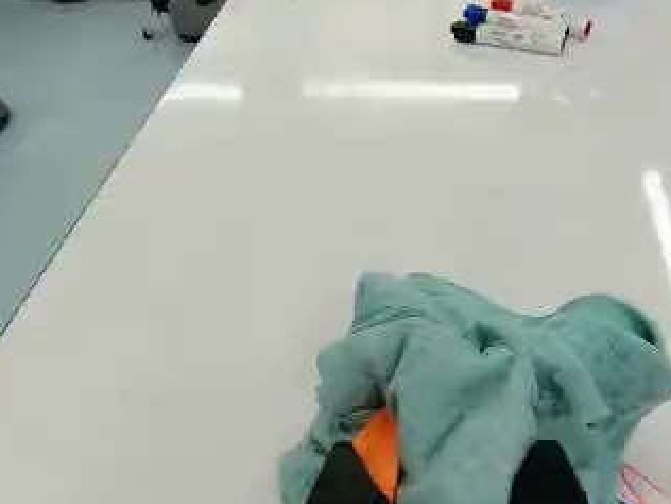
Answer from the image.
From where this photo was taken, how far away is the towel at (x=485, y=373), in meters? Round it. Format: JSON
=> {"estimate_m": 0.16}
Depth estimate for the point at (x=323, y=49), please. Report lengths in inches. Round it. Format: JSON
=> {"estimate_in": 23}
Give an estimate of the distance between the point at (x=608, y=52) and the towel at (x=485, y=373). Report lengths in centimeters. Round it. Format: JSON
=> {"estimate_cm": 49}
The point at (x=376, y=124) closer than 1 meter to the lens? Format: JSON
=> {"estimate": true}
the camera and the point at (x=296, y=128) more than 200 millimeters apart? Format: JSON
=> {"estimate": true}
